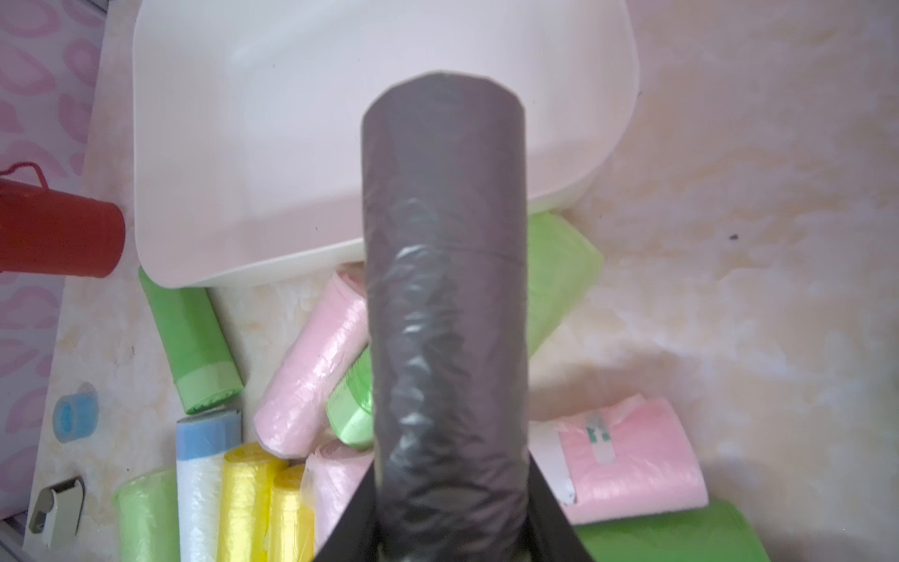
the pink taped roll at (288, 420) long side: 5.6 inches.
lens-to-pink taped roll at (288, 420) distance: 9.3 inches.
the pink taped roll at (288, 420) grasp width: 1.9 inches.
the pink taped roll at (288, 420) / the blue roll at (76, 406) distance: 14.0 inches.
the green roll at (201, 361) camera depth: 11.1 inches.
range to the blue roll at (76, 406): 14.8 inches.
